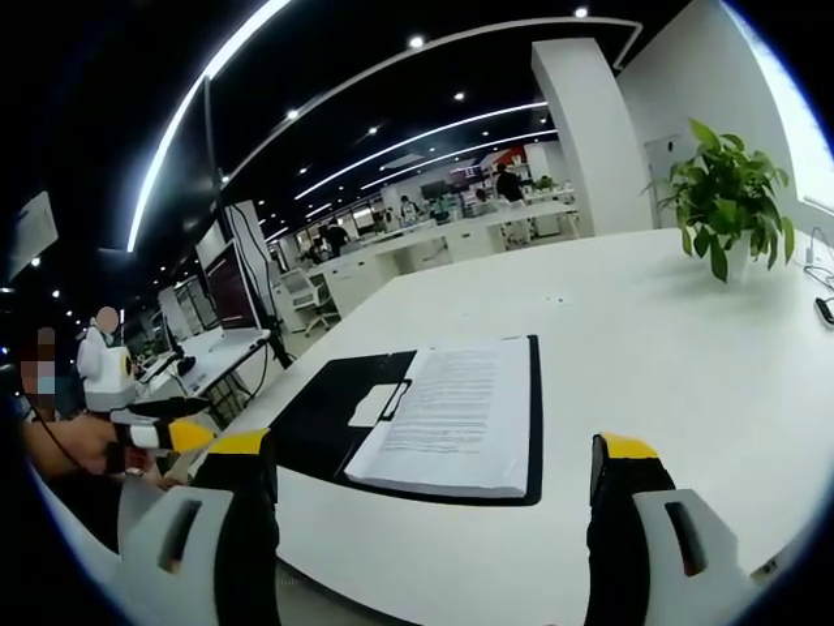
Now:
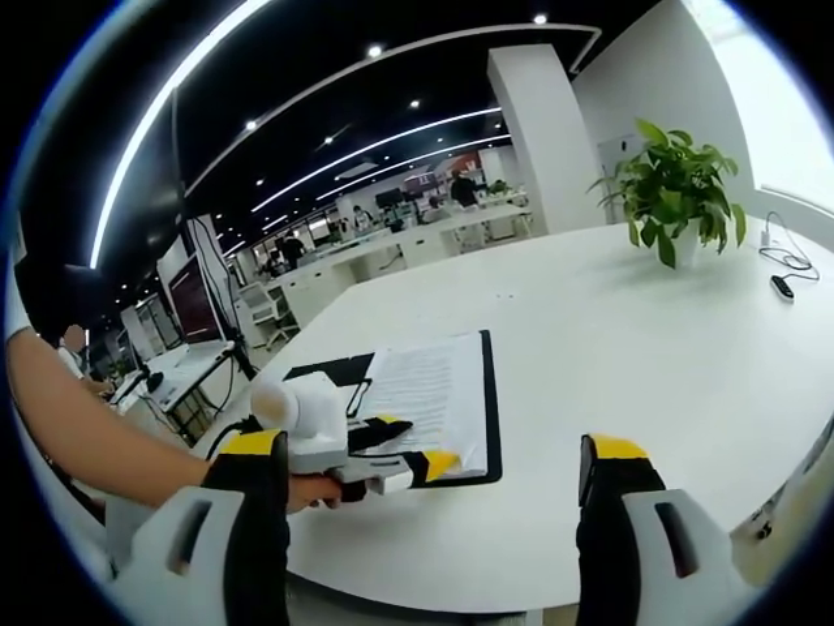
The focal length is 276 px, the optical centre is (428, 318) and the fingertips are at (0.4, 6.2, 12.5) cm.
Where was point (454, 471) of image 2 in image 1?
[492, 487]
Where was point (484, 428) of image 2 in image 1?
[526, 442]
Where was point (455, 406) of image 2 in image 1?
[498, 415]
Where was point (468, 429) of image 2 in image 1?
[510, 441]
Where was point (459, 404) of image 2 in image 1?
[502, 413]
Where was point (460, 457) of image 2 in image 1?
[500, 473]
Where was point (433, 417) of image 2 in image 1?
[474, 426]
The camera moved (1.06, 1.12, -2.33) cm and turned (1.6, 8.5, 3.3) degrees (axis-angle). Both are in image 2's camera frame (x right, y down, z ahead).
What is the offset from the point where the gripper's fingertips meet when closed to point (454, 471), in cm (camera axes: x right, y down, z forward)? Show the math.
Match in image 1: (492, 487)
Lens distortion: too large to triangulate
Estimated depth ≈ 25.5 cm
Right of the camera ≈ 2.7 cm
Down from the camera ≈ 15.9 cm
Offset = (right, down, depth) − fingertips = (2.7, 15.9, 25.5) − (0.4, 6.2, 12.5) = (2.3, 9.7, 13.0) cm
Would closing now pinch that exact spot? no
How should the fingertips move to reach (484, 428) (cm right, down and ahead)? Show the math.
Match in image 1: (526, 442)
Lens distortion: too large to triangulate
Estimated depth ≈ 29.7 cm
Right of the camera ≈ 6.5 cm
Down from the camera ≈ 12.7 cm
Offset = (right, down, depth) − fingertips = (6.5, 12.7, 29.7) − (0.4, 6.2, 12.5) = (6.1, 6.5, 17.2) cm
Would closing now pinch that exact spot? no
